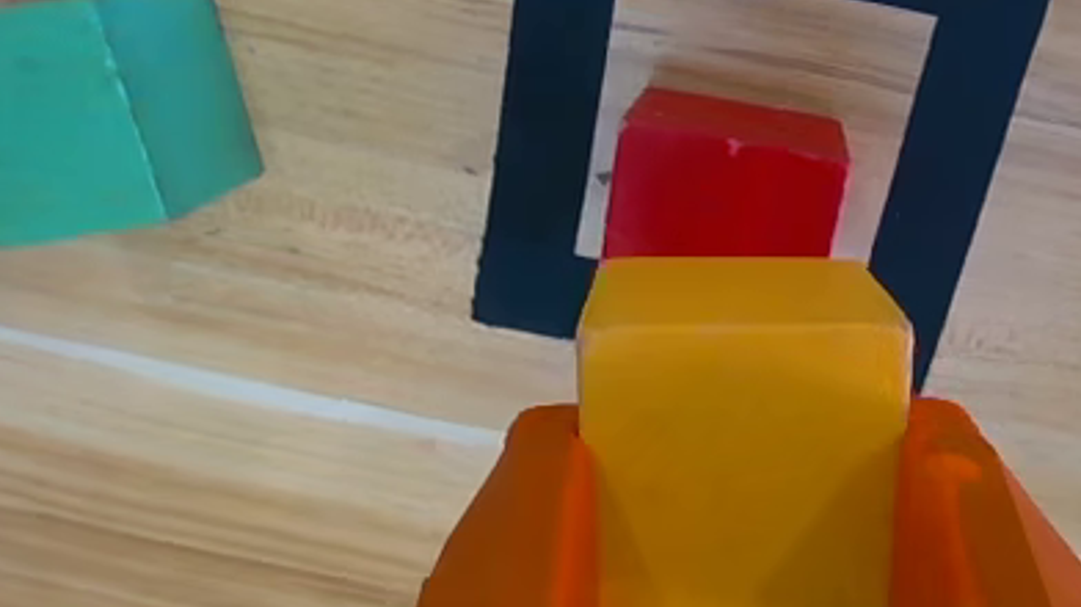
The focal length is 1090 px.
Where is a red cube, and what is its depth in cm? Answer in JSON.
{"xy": [726, 177], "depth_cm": 18.4}
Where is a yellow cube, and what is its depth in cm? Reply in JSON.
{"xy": [737, 467], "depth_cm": 13.1}
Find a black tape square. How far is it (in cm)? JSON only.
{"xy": [550, 84], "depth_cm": 22.0}
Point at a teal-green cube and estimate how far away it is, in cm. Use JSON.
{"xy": [75, 108], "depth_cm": 18.7}
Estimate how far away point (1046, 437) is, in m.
0.244
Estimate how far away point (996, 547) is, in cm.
11.1
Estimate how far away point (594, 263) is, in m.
0.235
